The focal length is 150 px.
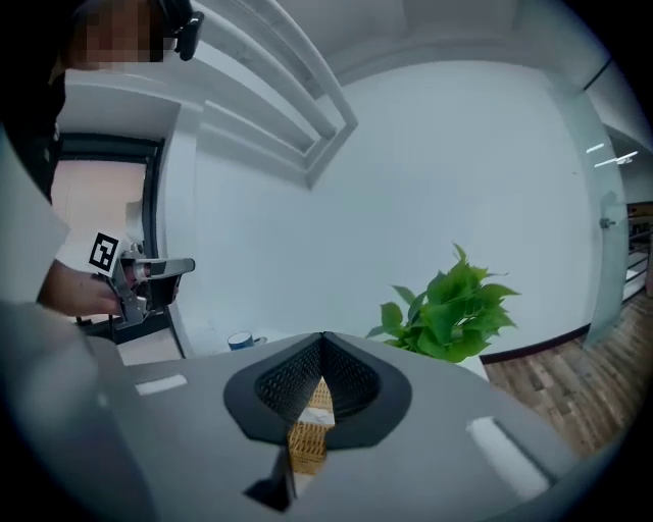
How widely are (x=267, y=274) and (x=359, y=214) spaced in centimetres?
74.8

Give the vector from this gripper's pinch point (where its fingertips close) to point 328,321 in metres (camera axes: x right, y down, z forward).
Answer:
(0.037, 0.511, 1.220)

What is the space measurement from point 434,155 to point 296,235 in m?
1.095

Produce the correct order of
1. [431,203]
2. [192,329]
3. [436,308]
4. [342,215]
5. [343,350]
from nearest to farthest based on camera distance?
[343,350] → [436,308] → [192,329] → [431,203] → [342,215]

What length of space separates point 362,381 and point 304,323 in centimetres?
105.3

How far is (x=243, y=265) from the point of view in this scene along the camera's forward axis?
0.677 m

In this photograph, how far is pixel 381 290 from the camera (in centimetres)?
107.8

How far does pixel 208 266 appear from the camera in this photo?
52.5 cm

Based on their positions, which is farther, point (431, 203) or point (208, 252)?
point (431, 203)

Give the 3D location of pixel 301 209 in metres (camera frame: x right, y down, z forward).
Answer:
(-0.178, -0.381, 1.143)

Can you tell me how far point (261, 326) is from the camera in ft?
2.351

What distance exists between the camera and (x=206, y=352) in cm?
43.3

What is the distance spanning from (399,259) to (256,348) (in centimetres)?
106.7

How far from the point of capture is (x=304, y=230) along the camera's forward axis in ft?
3.766

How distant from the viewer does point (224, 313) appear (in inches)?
21.90

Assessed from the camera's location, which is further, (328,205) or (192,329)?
(328,205)

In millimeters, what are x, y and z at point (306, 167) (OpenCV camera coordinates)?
(-160, -810, 1242)

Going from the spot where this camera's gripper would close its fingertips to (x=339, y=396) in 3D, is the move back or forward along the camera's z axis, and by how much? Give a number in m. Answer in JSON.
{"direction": "back", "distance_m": 0.025}

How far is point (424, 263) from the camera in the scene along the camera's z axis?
0.915 m

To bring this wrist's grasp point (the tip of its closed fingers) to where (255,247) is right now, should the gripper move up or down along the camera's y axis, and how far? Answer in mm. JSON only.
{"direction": "up", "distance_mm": 114}

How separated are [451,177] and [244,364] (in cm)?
123.7

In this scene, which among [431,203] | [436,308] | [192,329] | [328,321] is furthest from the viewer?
[328,321]

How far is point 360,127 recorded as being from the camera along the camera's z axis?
972mm

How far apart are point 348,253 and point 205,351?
1.029 meters

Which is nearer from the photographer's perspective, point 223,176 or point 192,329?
point 192,329

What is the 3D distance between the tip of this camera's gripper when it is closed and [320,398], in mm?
184

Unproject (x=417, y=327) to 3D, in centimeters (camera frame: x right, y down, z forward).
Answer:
(14.7, 10.9, 21.0)
